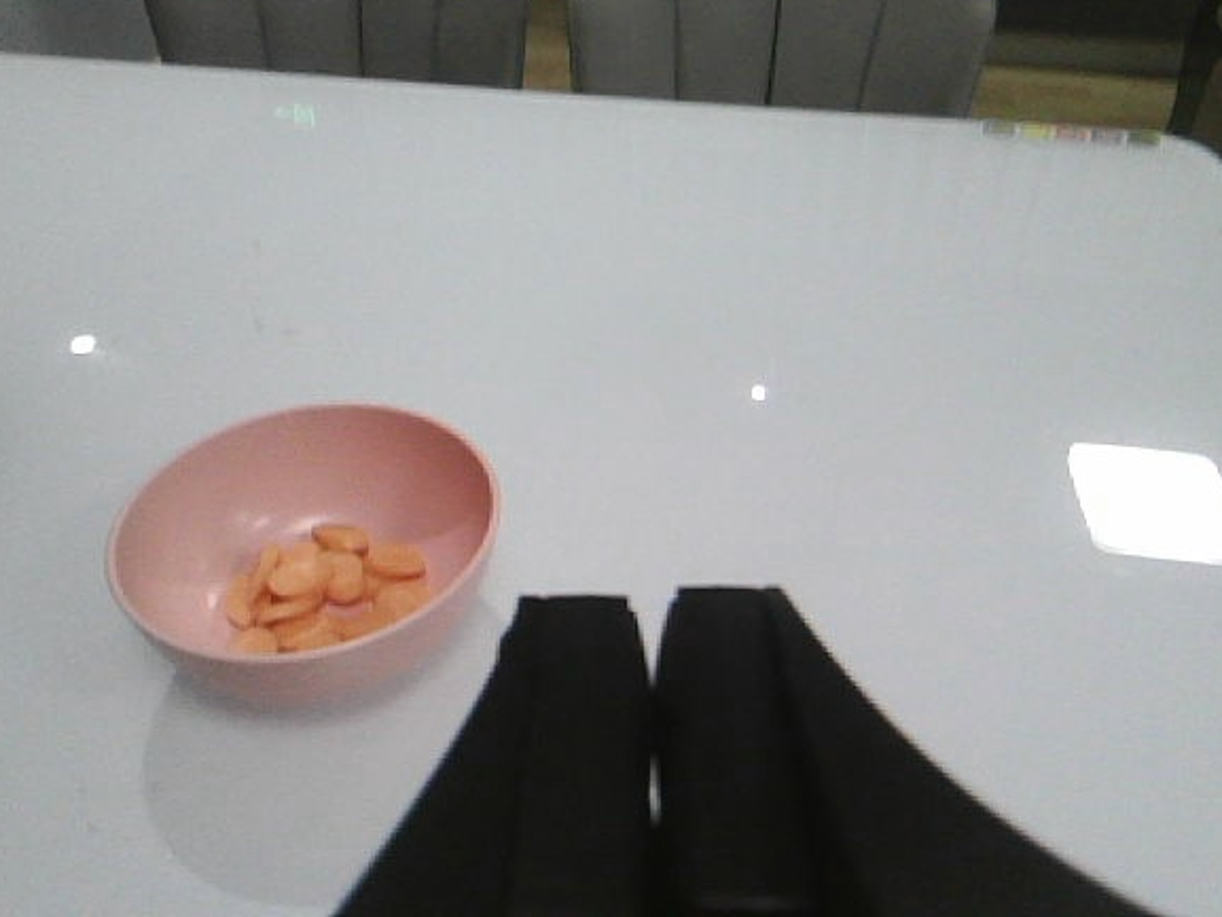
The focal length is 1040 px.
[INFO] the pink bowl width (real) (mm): 130
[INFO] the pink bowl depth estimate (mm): 434
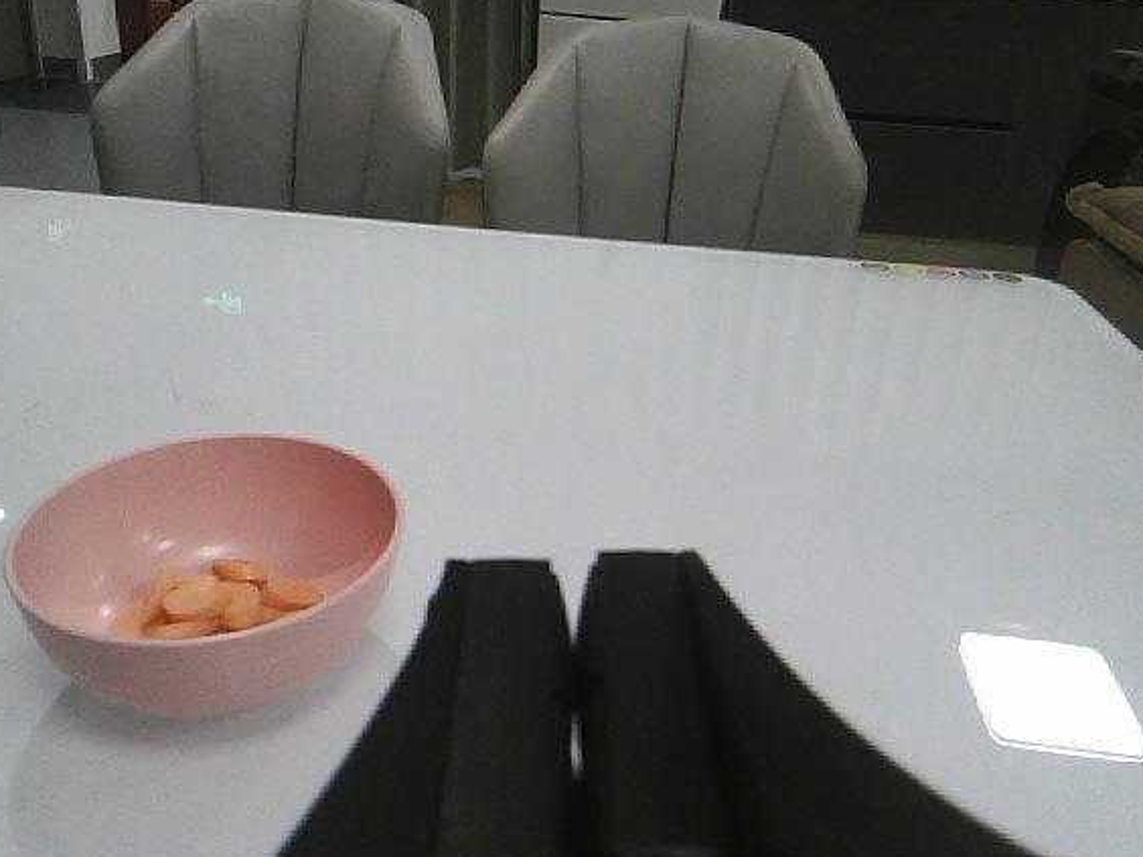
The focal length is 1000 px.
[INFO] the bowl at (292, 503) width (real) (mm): 122
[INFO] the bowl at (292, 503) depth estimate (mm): 422
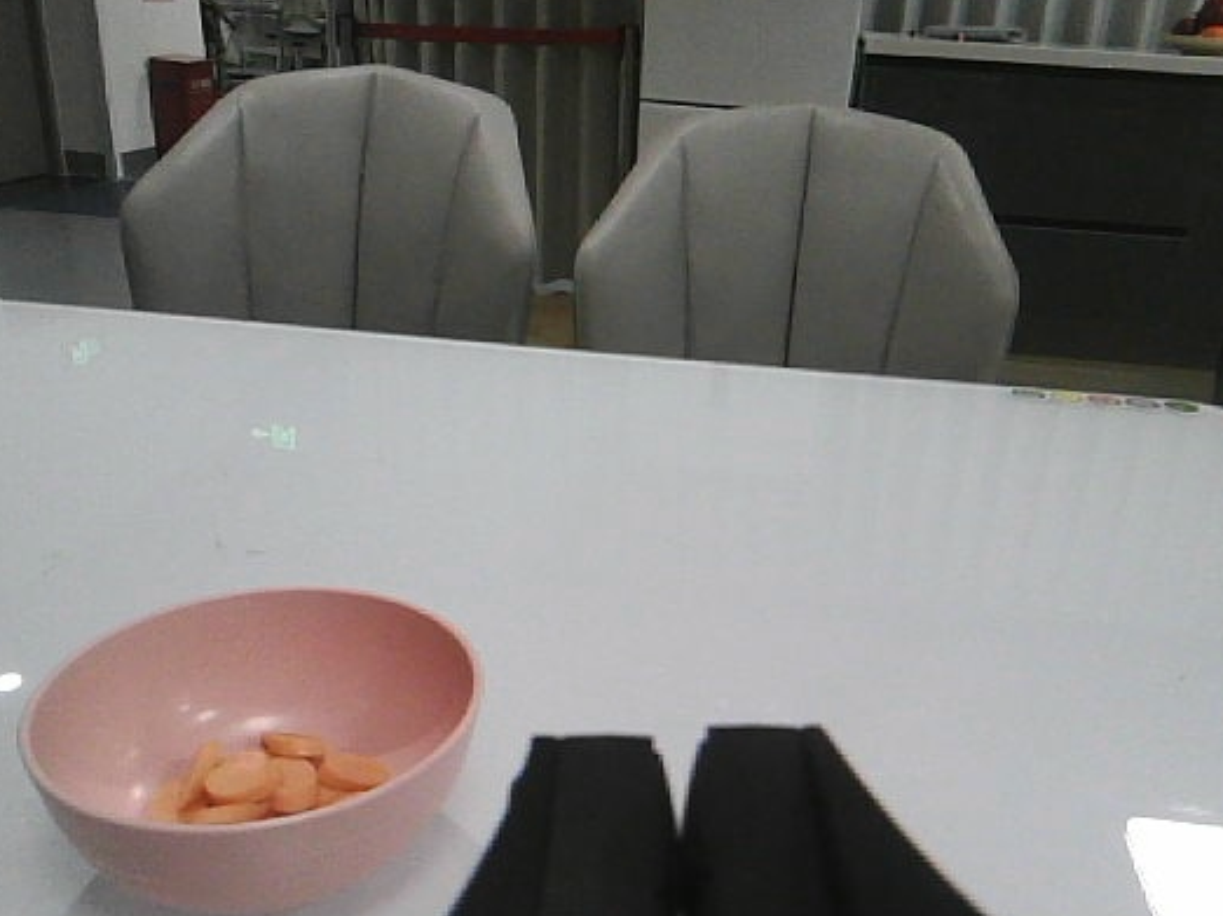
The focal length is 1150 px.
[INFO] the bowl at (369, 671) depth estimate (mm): 420
